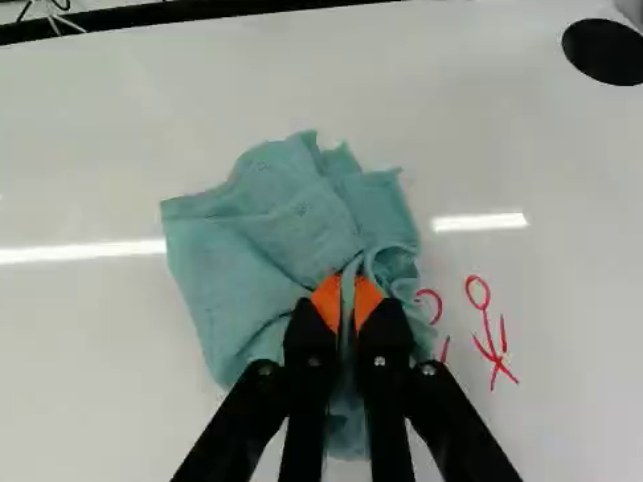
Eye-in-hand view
**Could you estimate how far the bunched towel at <294, 217> is from the camera?**
around 7.7 inches

**Which would the camera see as farther away: pixel <377, 154> or pixel <445, 298>?**
pixel <377, 154>

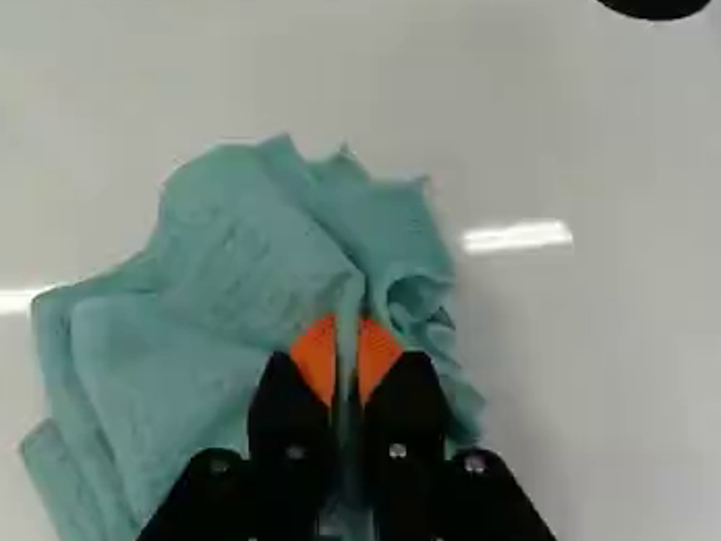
**Could you estimate how far pixel <622, 483> is from the camera?**
around 8.5 inches

**Which would the camera see as farther away: pixel <715, 229> or the towel at <208, 328>?**
pixel <715, 229>

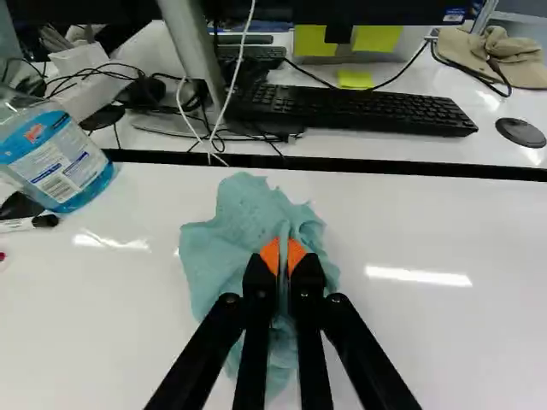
**Could you estimate how far the green towel at <209, 247> is from the camera?**
around 7.9 inches

**Which would the camera see as farther away: pixel <292, 14> or the desk at <444, 342>?**
pixel <292, 14>

